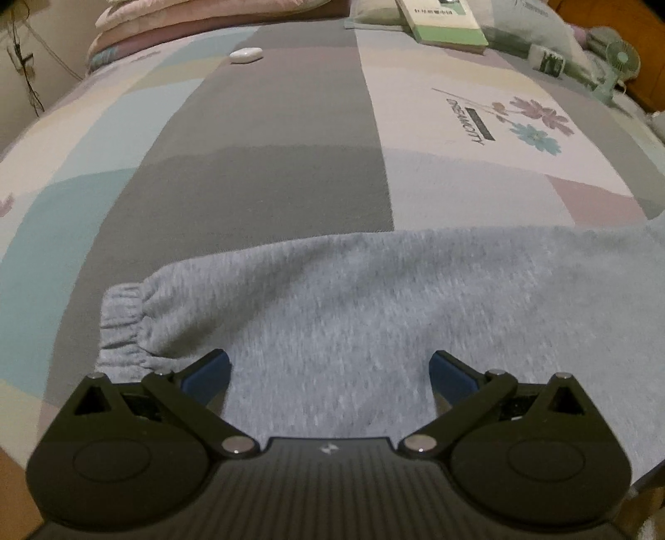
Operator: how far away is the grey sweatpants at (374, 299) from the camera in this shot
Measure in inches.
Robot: Around 6.5 in.
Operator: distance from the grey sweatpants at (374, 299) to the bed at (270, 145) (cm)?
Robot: Around 17.6 cm.
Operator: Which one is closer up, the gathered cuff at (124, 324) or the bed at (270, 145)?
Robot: The gathered cuff.
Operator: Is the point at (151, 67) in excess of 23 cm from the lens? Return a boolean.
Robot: True
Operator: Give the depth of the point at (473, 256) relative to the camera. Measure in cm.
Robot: Around 17.6 cm.
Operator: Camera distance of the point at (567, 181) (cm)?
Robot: Around 24.3 cm.
